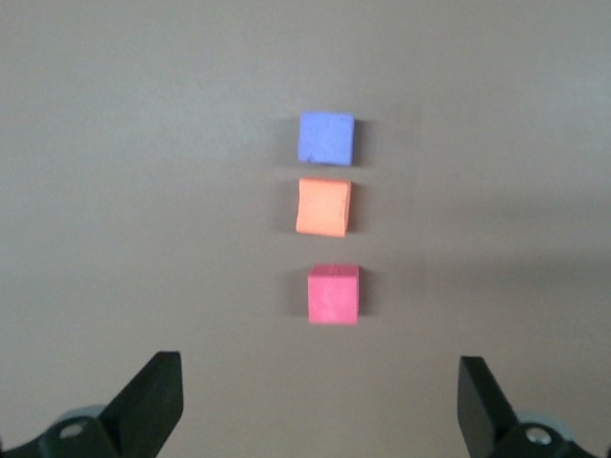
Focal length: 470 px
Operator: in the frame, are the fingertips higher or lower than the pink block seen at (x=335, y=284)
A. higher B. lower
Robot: B
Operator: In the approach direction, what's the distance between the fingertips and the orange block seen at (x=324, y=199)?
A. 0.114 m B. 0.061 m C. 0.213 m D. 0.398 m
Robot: D
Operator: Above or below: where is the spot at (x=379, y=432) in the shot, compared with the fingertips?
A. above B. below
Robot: B
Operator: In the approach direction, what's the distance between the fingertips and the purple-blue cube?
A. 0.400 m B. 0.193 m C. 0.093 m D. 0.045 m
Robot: A
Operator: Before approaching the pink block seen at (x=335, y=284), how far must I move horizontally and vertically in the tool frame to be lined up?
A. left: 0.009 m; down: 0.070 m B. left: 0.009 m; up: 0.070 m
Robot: A
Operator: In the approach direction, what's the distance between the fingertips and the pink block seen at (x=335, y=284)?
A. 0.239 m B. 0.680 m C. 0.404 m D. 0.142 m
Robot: C
